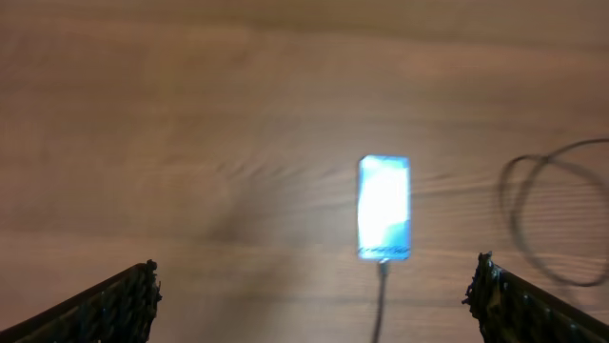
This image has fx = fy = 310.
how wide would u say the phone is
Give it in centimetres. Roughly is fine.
8 centimetres.

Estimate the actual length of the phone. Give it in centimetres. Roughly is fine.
16 centimetres.

